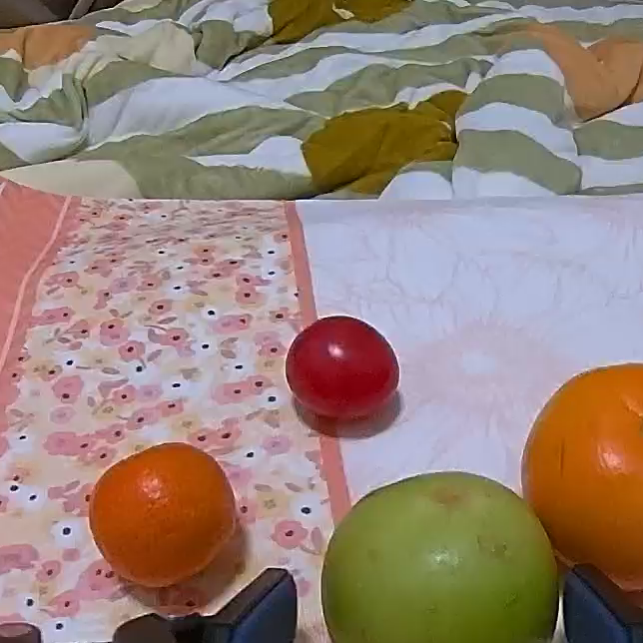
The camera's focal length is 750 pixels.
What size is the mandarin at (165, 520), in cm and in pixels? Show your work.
Physical span ~ 3.4 cm
Edges: (135, 453), (192, 580)
Apparent span = sqrt((192 - 135)**2 + (580 - 453)**2) = 139 px
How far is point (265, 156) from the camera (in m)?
0.67
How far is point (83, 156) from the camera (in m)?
0.70
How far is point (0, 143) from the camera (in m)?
0.68
